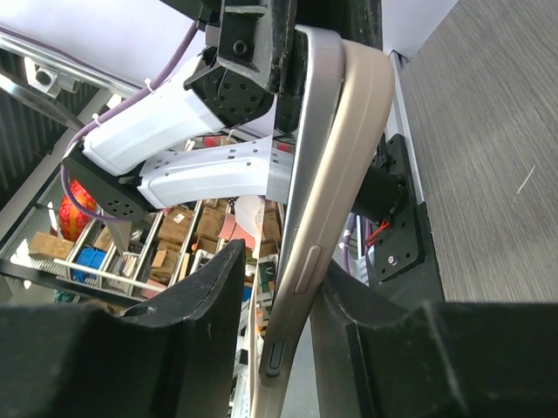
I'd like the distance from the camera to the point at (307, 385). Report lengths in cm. 46.8cm
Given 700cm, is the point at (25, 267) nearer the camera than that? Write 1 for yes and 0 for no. 1
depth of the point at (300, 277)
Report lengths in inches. 4.0in
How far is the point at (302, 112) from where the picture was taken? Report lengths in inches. 3.3in
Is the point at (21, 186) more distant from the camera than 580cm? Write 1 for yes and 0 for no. 0
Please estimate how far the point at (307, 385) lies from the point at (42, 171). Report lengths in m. 4.493m
